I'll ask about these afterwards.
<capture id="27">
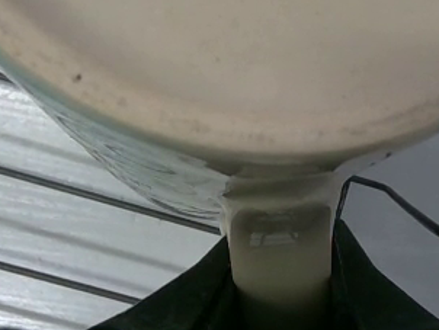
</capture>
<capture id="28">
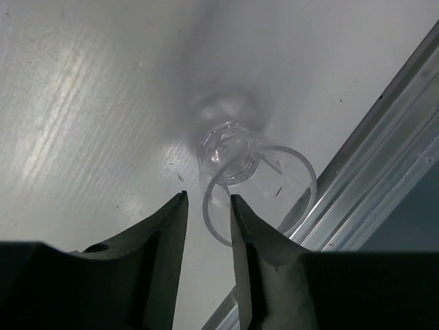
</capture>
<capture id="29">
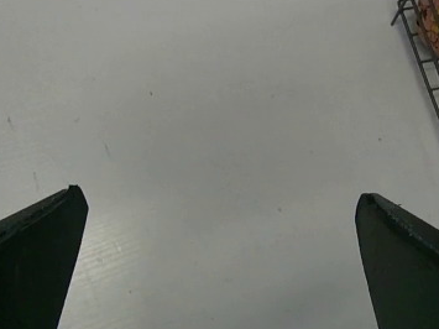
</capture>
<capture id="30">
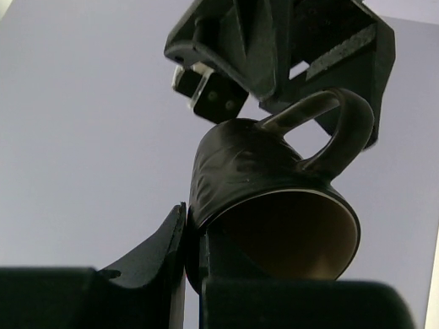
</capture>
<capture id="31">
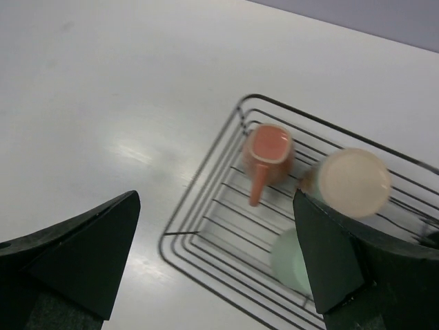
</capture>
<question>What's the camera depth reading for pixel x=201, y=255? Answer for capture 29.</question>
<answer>Approx. 42.1 centimetres</answer>
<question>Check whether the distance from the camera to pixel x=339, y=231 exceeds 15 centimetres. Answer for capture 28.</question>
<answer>Yes</answer>
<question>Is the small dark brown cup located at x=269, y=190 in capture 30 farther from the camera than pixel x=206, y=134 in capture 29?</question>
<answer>No</answer>
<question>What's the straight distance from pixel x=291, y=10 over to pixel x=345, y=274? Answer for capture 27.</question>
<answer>Approx. 5.6 centimetres</answer>
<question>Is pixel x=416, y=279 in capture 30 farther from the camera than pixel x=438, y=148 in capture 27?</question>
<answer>Yes</answer>
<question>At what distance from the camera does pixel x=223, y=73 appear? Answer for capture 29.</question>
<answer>Approx. 46.4 centimetres</answer>
